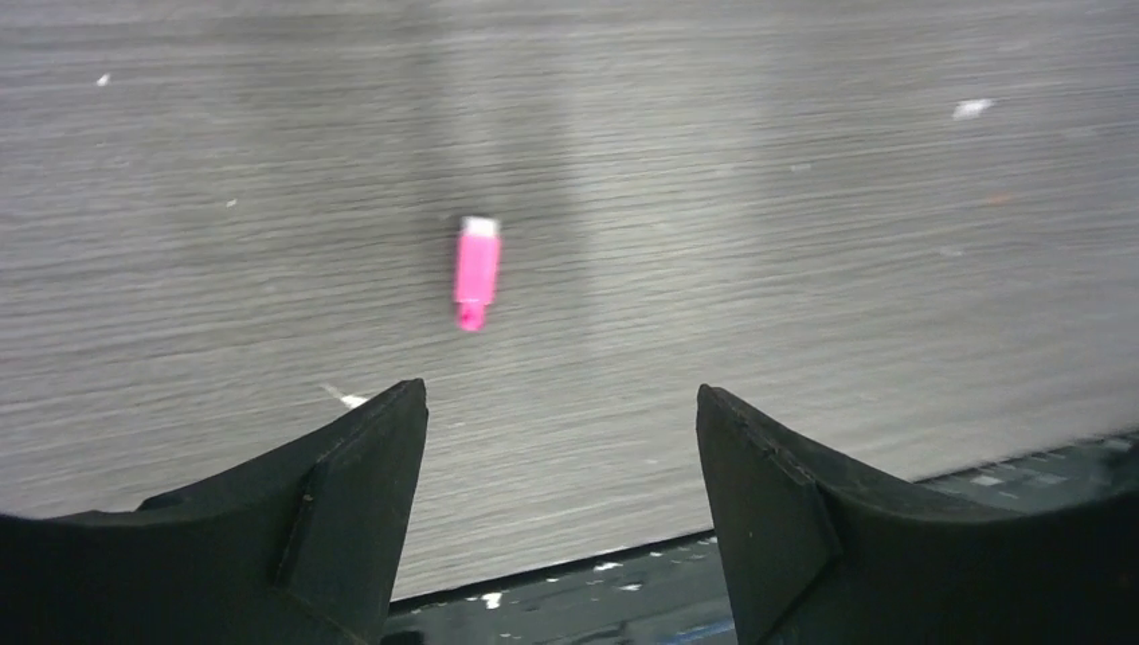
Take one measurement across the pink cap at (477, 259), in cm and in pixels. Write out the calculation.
Physical size ≈ 4.1 cm
Edge pixels: (471, 331), (481, 218)
Size in the image = sqrt((481 - 471)^2 + (331 - 218)^2) = 113 px
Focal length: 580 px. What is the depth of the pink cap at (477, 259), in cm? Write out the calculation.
Distance = focal length * physical size / size in the image = 580 * 4.1 / 113 = 21.0 cm
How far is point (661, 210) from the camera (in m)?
0.224
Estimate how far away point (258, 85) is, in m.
0.177
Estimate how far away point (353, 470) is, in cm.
9.8
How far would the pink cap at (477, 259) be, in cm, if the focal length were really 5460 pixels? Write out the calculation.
Distance = focal length * physical size / size in the image = 5460 * 4.1 / 113 = 198.1 cm
